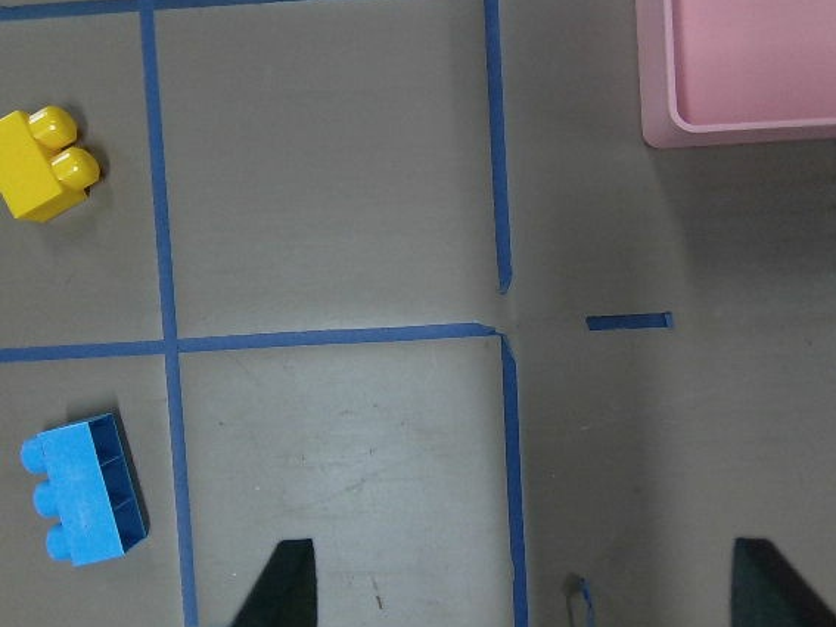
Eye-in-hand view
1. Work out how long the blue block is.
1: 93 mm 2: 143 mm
1
